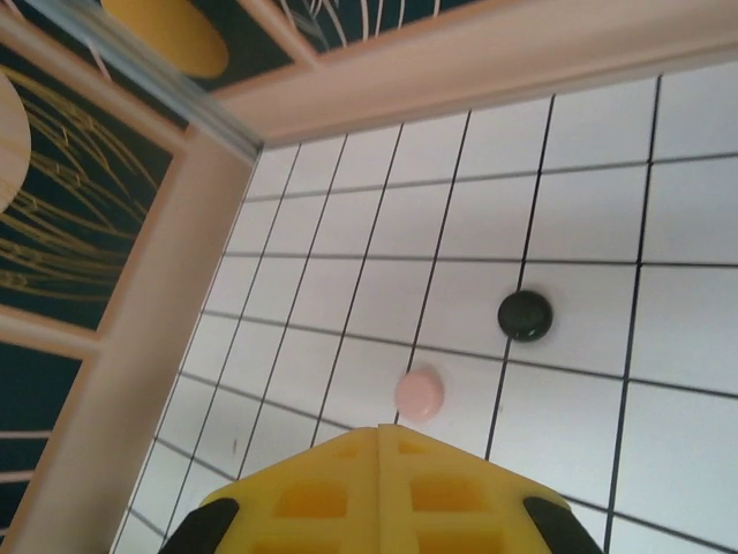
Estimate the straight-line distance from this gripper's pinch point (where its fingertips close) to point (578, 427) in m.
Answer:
0.333

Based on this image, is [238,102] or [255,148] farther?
[255,148]

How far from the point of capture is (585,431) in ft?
1.196

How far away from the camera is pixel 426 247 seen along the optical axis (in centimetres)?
52.2

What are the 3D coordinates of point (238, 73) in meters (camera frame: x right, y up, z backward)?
(-0.196, 0.313, -0.679)

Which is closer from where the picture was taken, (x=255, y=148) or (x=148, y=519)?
(x=148, y=519)

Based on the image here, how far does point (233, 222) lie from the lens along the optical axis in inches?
30.63

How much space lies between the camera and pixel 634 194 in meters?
0.410

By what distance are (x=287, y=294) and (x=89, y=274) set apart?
0.992 feet

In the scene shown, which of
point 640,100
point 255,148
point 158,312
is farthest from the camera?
point 255,148

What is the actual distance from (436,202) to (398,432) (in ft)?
1.561

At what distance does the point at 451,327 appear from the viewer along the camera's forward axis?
0.466 metres

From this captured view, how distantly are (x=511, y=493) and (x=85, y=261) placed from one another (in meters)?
0.738

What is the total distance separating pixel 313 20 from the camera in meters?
0.542

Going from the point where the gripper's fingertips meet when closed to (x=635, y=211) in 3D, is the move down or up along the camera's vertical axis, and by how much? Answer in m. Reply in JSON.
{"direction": "up", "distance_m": 0.097}

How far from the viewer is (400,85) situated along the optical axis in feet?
1.990

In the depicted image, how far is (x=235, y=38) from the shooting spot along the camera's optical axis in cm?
61.0

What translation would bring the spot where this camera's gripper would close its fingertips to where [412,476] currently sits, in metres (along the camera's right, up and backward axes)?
(0.005, 0.005, 0.023)

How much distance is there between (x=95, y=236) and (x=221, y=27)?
0.348 metres

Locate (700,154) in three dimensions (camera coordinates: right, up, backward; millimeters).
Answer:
(288, 111, -391)

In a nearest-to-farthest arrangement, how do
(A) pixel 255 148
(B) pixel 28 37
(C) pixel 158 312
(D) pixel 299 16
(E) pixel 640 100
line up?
(E) pixel 640 100 < (D) pixel 299 16 < (B) pixel 28 37 < (C) pixel 158 312 < (A) pixel 255 148

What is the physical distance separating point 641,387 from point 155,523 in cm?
61.7

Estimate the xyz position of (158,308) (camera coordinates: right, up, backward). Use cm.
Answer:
(-34.3, -4.4, -74.0)

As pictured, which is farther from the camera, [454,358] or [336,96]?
[336,96]

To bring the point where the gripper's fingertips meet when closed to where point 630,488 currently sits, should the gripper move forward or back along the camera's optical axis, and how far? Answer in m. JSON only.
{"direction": "forward", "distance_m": 0.241}

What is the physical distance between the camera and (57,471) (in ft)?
2.098

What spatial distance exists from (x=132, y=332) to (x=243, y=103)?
16.25 inches
